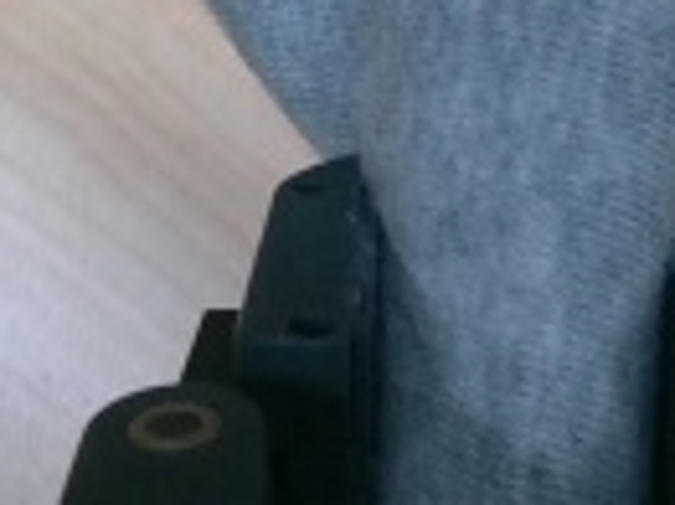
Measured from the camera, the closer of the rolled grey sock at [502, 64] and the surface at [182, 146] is the rolled grey sock at [502, 64].
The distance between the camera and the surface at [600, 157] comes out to 0.08m.
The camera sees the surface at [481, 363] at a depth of 0.08m.
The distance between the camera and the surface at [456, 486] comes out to 0.08m.
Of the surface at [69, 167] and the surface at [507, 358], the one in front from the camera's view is the surface at [507, 358].
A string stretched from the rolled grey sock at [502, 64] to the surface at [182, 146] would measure 0.14m.
